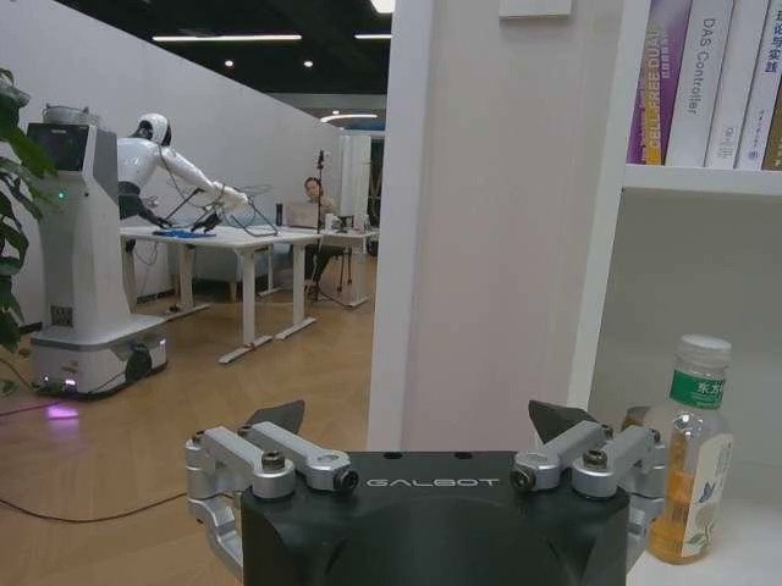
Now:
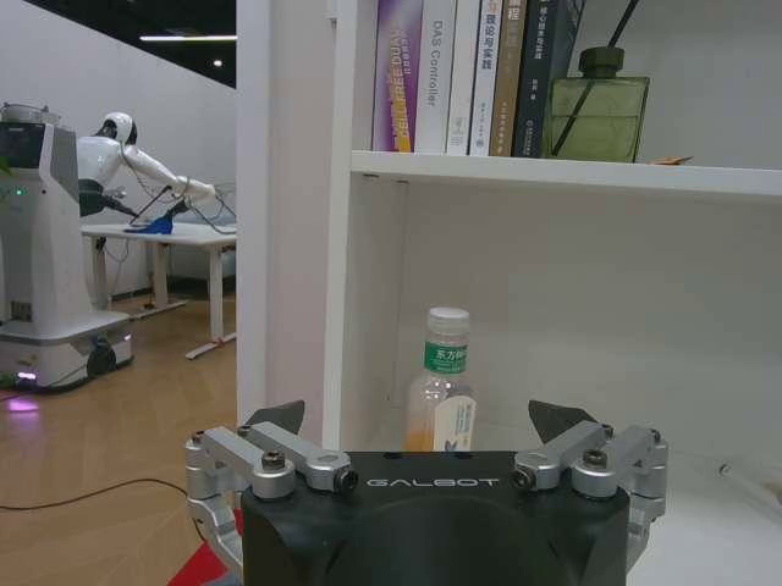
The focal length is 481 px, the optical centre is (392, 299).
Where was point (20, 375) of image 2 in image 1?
[66, 382]
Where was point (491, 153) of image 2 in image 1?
[767, 166]
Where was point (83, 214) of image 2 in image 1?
[122, 217]
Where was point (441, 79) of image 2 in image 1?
[707, 84]
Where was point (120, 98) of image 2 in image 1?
[139, 99]
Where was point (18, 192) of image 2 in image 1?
[61, 195]
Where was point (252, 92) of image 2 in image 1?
[407, 95]
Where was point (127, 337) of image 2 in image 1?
[162, 341]
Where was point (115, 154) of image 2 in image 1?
[152, 156]
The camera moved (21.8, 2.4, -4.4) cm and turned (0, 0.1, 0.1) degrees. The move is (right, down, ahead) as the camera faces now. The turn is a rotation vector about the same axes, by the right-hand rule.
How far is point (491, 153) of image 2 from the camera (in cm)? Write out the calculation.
In image 1: (767, 166)
Lens distortion: small
Corrected for the turn = (767, 166) rotated by (0, -0.1, -0.1) degrees = (765, 166)
Shift in x = 765 - 491 = 274 px
Pixels from centre = 765 - 392 = 373 px
Depth = (focal length * move right - pixels from centre * move ahead) / shift = (481 * 21.8 - 373 * (-4.4)) / 274 = (10485.8 - (-1641.2)) / 274 = 12127 / 274 = 44.3 cm
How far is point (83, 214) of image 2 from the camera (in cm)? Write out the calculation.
In image 1: (122, 217)
Lens distortion: small
Corrected for the turn = (122, 217) rotated by (0, -0.1, -0.1) degrees = (121, 217)
Shift in x = 121 - 83 = 38 px
Pixels from centre = 121 - 392 = -271 px
Depth = (focal length * move right - pixels from centre * move ahead) / shift = (481 * 21.8 - (-271) * (-4.4)) / 38 = (10485.8 - 1192.4) / 38 = 9293.4 / 38 = 244.6 cm
